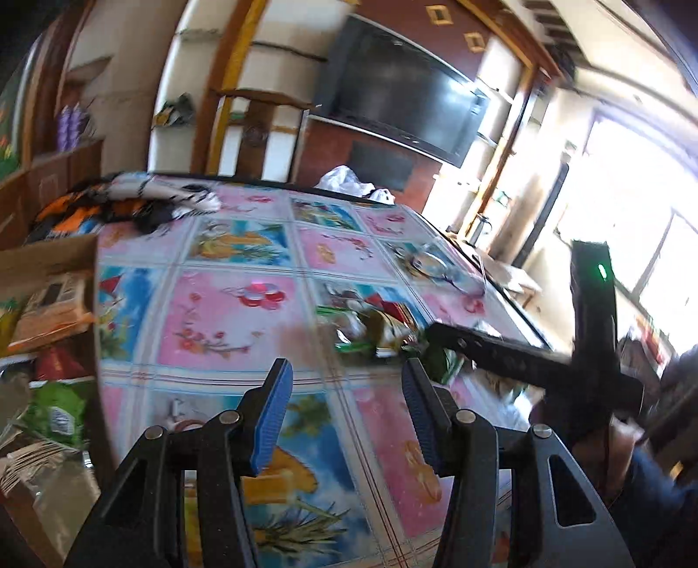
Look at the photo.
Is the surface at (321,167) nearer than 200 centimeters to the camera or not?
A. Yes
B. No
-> A.
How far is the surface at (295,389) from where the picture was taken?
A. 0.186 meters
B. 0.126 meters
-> A.
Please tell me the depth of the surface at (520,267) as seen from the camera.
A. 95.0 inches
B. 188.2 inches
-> A.
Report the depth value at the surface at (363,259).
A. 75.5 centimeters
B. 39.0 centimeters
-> B.
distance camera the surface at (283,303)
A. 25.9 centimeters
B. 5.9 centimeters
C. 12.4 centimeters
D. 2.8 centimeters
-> A.
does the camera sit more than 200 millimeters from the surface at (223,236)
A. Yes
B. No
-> A.
